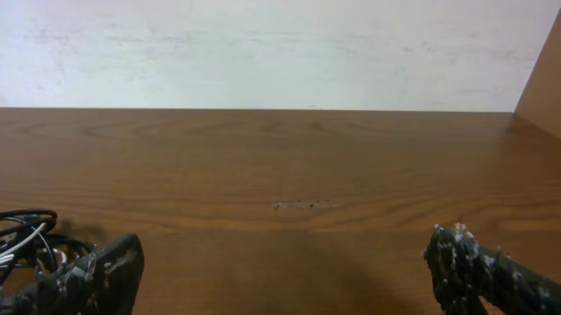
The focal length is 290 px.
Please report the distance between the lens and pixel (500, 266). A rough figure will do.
about 0.07 m
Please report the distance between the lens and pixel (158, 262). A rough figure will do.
about 0.28 m
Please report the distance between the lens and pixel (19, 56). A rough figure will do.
about 0.55 m
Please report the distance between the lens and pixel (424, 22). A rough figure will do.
about 0.53 m
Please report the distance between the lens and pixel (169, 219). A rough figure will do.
about 0.33 m
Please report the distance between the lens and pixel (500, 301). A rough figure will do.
about 0.06 m
